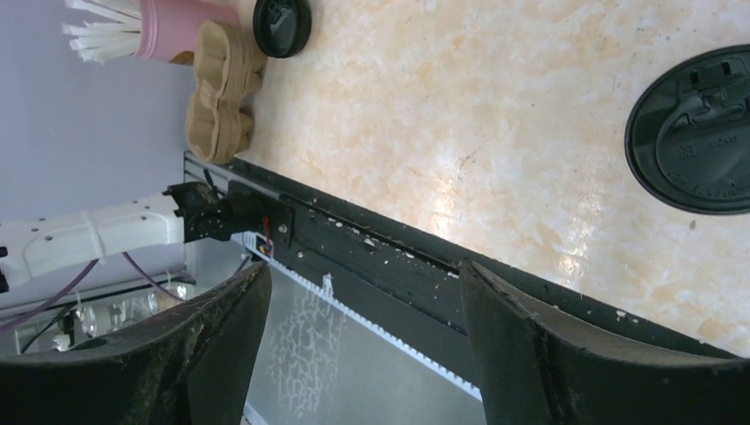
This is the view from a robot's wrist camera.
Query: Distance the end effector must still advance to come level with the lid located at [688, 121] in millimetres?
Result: 91 mm more.
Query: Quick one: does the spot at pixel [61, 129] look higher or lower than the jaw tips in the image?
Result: In the image, the spot at pixel [61, 129] appears higher than the jaw tips.
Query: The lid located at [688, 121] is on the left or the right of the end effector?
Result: Right, no doubt.
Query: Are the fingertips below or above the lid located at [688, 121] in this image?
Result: The fingertips appear below the lid located at [688, 121] in the image.
